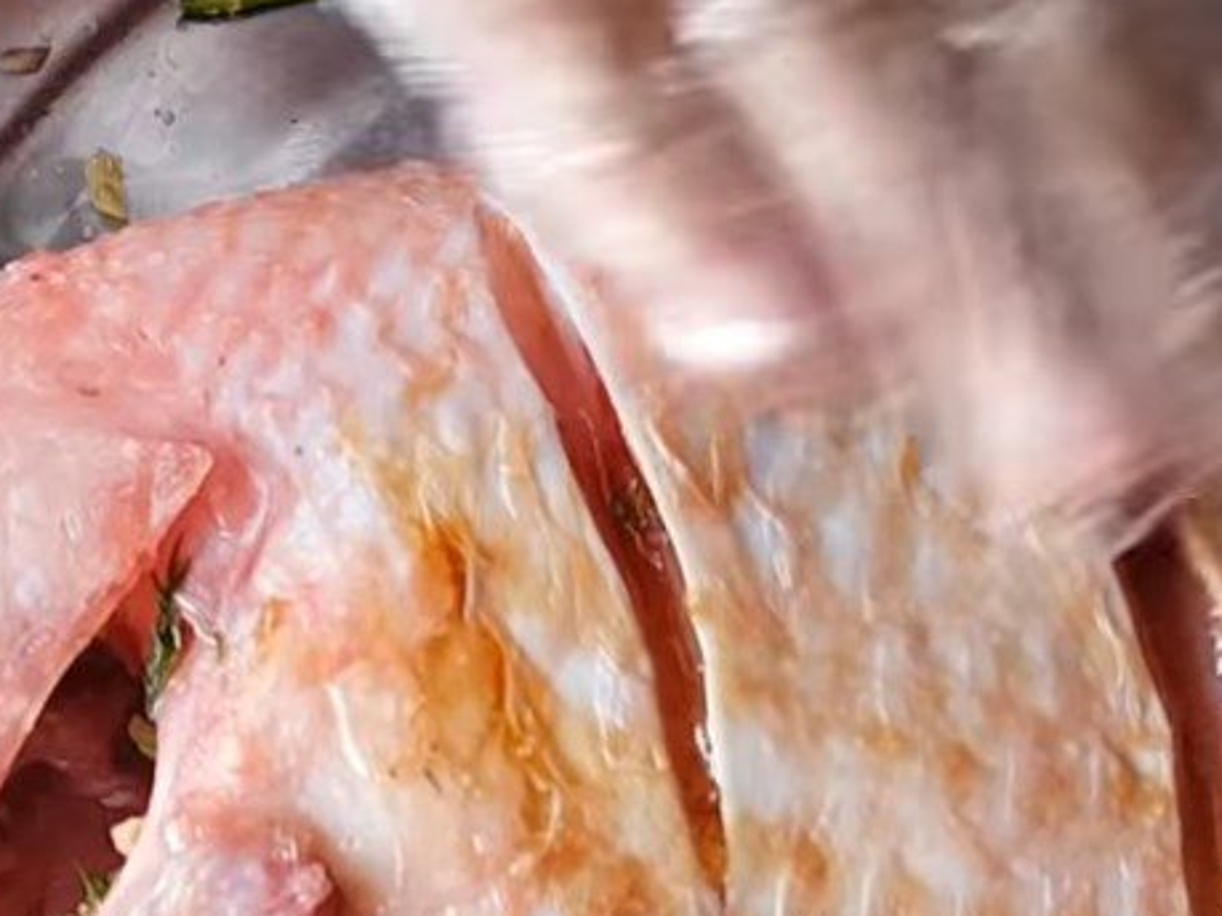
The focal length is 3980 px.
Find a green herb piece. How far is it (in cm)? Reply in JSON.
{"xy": [166, 637], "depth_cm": 46.5}
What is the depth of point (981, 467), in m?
0.455
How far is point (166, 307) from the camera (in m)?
0.470
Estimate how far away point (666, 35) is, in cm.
40.6
